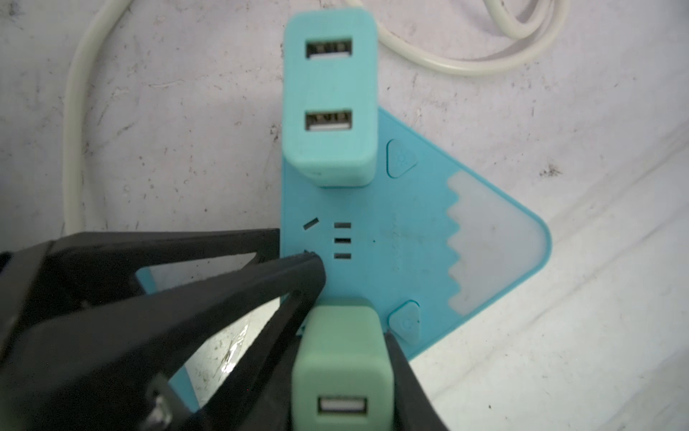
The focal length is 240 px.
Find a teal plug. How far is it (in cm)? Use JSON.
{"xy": [331, 39], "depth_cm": 6.4}
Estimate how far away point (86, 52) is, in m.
0.14
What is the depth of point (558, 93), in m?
0.15
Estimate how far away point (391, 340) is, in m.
0.09
